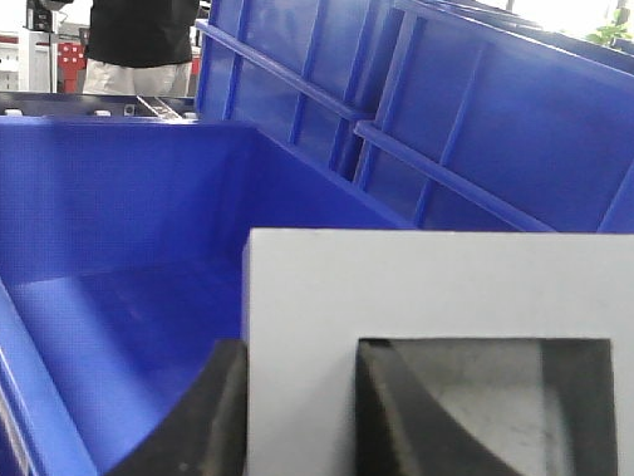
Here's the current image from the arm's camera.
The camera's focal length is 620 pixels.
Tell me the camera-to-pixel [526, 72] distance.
About 62.4 cm.
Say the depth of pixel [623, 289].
About 12.4 cm.
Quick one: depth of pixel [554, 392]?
About 12.7 cm.
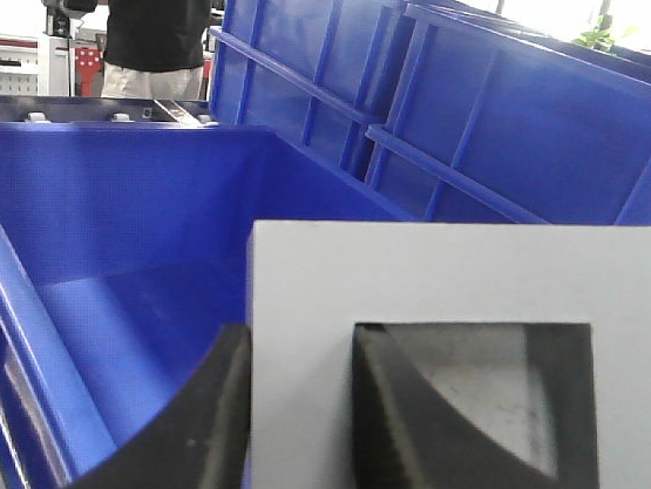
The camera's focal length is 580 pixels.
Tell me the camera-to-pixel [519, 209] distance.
About 63.7 cm.
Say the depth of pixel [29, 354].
About 27.4 cm.
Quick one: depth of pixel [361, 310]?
About 11.6 cm.
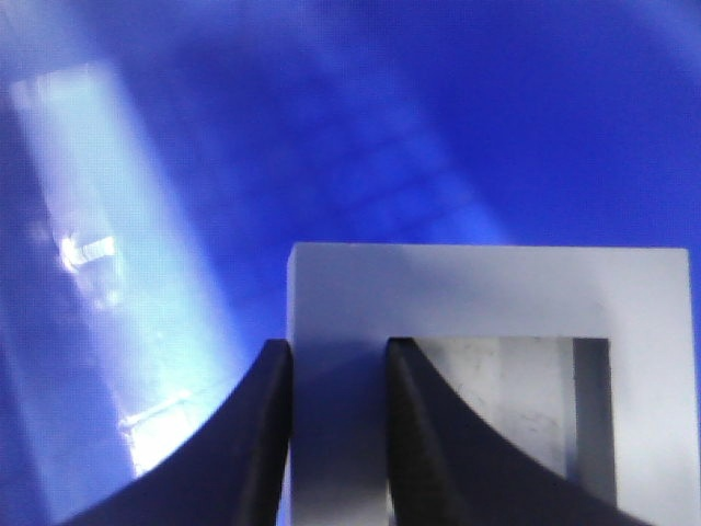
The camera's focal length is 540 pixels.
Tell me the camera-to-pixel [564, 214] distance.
About 29.4 cm.
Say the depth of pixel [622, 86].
About 23.5 cm.
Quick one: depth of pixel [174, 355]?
About 28.5 cm.
